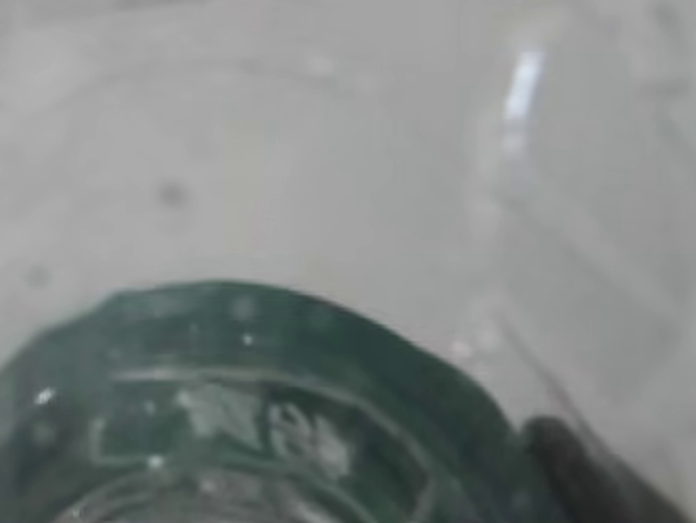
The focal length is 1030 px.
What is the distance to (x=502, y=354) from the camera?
0.809 feet

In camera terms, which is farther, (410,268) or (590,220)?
(590,220)

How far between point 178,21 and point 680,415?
19.6 centimetres

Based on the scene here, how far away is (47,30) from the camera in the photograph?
0.32 metres

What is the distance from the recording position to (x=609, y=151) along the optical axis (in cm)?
32.5

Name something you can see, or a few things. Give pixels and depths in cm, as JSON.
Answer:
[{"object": "bottle", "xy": [348, 243], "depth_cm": 26.6}]

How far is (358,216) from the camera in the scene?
0.900 feet

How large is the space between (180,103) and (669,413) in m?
0.15

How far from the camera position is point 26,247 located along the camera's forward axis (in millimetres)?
238

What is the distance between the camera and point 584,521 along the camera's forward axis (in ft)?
0.34

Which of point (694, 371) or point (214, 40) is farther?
point (214, 40)

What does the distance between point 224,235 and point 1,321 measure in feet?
0.20

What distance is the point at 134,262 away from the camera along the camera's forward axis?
24.2cm

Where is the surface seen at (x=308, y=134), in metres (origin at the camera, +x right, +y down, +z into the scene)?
(-0.011, -0.037, 0.298)

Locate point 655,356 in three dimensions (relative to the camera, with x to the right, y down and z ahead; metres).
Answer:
(0.071, 0.022, 0.254)

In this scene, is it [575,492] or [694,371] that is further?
[694,371]

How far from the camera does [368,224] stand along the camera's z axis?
0.896ft

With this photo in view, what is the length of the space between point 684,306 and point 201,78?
5.86 inches
